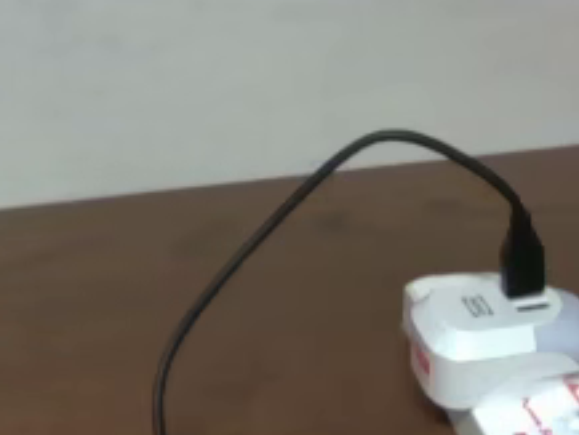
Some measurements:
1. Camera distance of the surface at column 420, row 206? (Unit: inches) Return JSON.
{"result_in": 22.4}
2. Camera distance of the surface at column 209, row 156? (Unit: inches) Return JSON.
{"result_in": 24.4}
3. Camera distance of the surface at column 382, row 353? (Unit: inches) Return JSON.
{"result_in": 16.6}
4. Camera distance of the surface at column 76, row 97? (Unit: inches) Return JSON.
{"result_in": 23.1}
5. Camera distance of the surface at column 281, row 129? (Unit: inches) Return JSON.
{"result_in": 24.5}
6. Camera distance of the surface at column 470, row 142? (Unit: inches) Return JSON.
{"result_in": 25.6}
